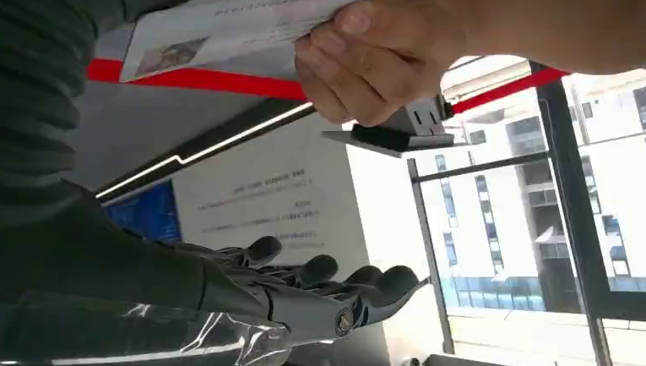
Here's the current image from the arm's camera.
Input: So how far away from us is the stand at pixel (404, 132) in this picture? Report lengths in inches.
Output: 44.1 in
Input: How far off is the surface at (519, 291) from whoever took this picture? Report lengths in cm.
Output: 339.1 cm
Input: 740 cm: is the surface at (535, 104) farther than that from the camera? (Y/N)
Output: N
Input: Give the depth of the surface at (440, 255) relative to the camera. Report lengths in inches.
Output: 151.7 in
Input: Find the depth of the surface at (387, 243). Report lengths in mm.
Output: 3321 mm
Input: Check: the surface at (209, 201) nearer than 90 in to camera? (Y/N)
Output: N
